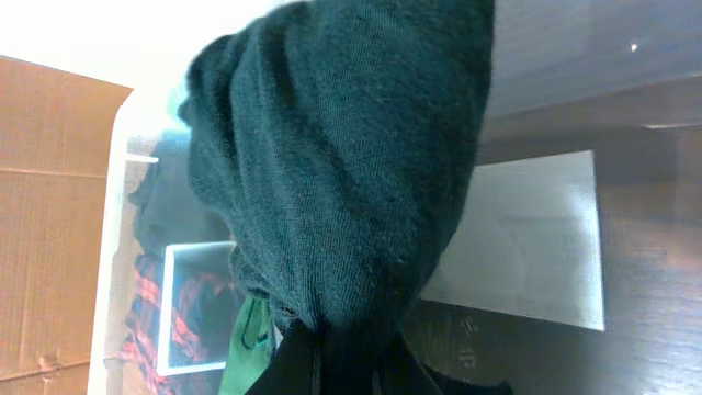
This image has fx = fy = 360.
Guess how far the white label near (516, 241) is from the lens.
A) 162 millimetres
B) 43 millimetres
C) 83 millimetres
A) 162 millimetres
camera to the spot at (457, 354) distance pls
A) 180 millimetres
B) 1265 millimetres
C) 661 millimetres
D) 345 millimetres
A) 180 millimetres
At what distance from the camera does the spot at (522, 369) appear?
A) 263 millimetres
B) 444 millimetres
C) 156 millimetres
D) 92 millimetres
C) 156 millimetres
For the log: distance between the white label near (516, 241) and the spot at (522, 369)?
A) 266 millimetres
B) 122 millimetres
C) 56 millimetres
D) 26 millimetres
C) 56 millimetres
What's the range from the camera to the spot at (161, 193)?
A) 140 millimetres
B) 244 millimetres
B) 244 millimetres
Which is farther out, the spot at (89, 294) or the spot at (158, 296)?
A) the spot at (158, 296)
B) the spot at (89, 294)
B) the spot at (89, 294)
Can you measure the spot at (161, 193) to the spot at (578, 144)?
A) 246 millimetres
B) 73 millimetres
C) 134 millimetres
A) 246 millimetres
